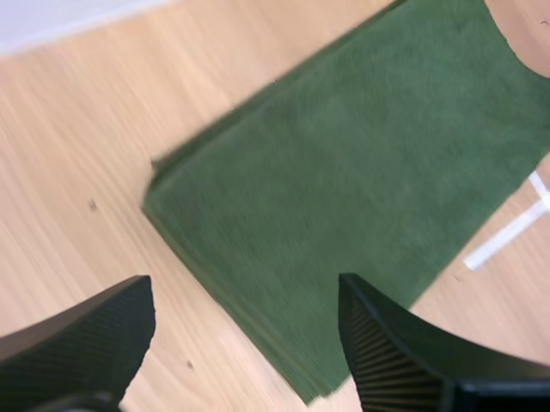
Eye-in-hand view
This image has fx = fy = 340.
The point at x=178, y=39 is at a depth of 245 mm.
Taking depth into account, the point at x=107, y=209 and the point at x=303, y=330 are 155 mm apart.
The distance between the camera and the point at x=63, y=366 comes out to 69 mm.
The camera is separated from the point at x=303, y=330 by 232 mm.
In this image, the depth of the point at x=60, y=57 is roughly 222 mm.
